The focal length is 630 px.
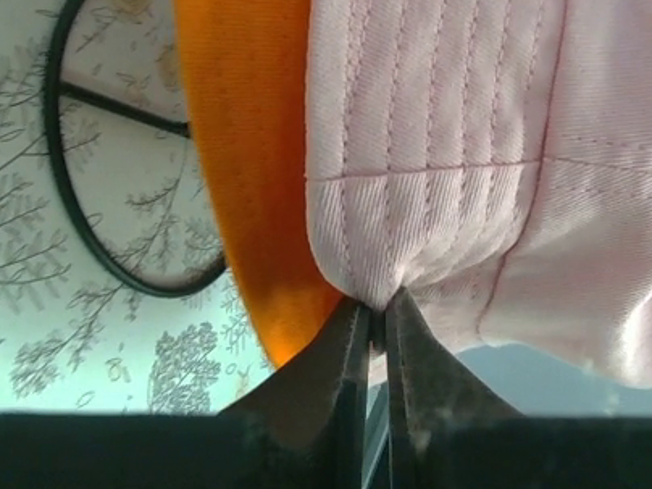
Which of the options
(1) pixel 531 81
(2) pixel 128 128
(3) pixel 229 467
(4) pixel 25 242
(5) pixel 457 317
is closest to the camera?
(3) pixel 229 467

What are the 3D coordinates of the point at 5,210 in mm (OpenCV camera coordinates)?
(-99, -11, 204)

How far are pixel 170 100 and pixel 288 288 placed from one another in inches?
6.68

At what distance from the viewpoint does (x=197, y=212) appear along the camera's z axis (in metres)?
0.300

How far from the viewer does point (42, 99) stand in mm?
216

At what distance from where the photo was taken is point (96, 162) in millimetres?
239

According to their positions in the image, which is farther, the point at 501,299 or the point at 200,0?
the point at 501,299

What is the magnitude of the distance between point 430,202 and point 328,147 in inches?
0.92

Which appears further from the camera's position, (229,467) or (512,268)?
(512,268)

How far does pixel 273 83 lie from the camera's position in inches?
4.85

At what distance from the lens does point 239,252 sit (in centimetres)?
13.2

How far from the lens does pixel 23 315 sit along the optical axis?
21.1cm

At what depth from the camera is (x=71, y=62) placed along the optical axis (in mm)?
227

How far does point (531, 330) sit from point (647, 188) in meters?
0.044

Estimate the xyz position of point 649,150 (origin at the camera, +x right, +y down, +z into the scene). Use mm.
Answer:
(70, -20, 128)

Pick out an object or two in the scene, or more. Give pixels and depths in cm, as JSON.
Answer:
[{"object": "orange hat", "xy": [250, 68], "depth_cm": 12.2}]

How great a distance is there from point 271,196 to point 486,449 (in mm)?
102

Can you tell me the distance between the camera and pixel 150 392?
10.61 inches
